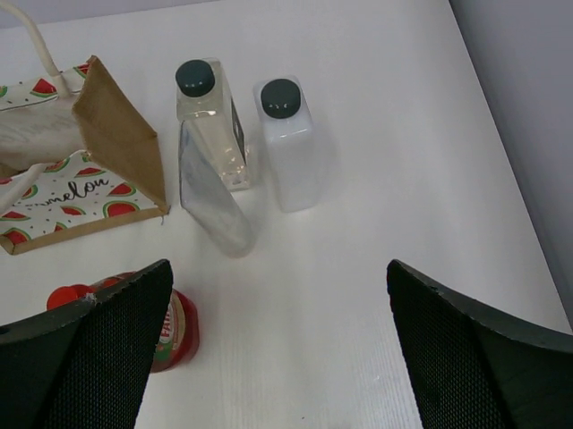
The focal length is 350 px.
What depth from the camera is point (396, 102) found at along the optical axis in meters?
0.51

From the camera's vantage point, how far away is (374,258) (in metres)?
0.43

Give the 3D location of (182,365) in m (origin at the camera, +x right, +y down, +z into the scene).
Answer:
(-0.119, 0.168, 0.397)

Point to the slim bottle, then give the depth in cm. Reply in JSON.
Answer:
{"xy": [210, 121], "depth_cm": 33.7}

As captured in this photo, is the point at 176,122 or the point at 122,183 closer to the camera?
the point at 122,183

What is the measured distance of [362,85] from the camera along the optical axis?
527 mm

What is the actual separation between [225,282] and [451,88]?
16.85 inches

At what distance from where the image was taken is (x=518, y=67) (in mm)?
466

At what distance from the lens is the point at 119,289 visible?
0.11 m

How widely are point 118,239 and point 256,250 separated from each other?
18.6 centimetres

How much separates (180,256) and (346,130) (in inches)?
11.21

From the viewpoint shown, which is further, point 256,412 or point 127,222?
point 127,222

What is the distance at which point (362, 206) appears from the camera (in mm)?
453

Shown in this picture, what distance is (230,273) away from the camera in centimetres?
43.3

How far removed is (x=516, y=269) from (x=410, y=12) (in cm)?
44.3

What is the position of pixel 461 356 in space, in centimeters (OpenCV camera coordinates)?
(4.4, 3.5, 8.7)

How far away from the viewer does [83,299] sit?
9.8 centimetres

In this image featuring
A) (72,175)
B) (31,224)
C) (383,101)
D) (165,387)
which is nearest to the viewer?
(72,175)
